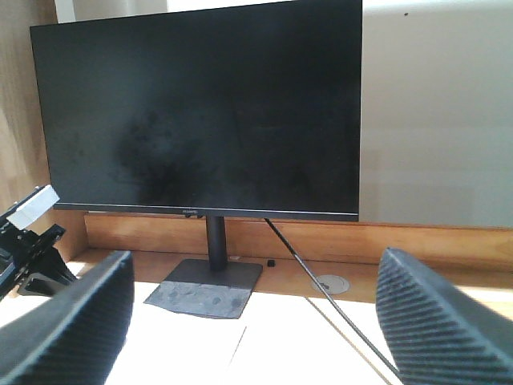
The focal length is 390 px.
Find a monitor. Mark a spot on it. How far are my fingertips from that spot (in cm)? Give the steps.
Where the fingertips would meet: pixel (257, 276), depth ≈ 12.0 cm
Monitor: pixel (218, 112), depth ≈ 61.6 cm
Forward = object depth - fingertip depth = 61.6 - 12.0 = 49.6 cm
Right of the fingertips ≈ -6.1 cm
Down from the fingertips ≈ -13.3 cm
Straight-line distance = √(forward² + right² + down²) = √(49.6² + (-6.1)² + (-13.3)²) = 51.7 cm
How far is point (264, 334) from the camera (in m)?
0.600
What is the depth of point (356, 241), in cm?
80.1
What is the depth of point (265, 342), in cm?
58.4
